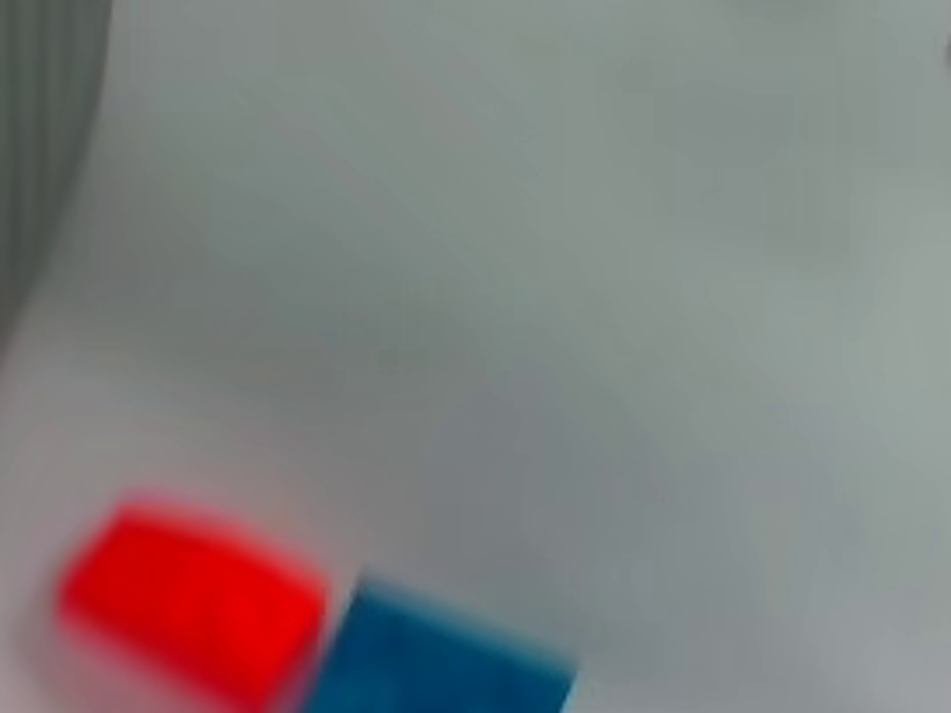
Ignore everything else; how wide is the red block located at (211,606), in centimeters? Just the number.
1.9
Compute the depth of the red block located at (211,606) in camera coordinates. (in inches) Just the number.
10.7
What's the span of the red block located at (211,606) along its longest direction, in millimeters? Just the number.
32
